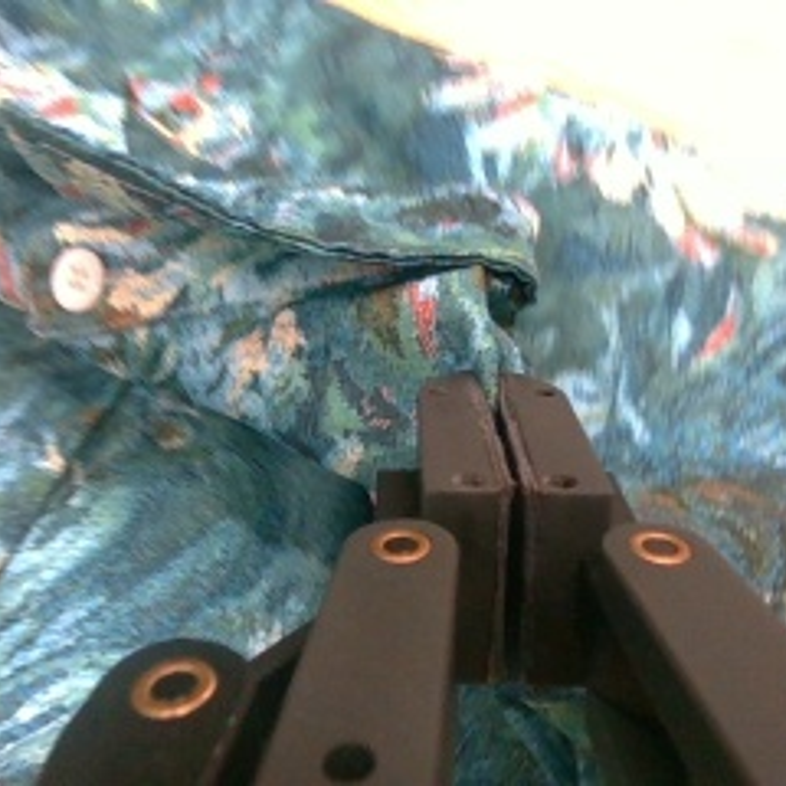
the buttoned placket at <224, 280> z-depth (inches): 6
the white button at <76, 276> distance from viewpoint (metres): 0.16
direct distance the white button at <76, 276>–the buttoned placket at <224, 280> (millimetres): 36
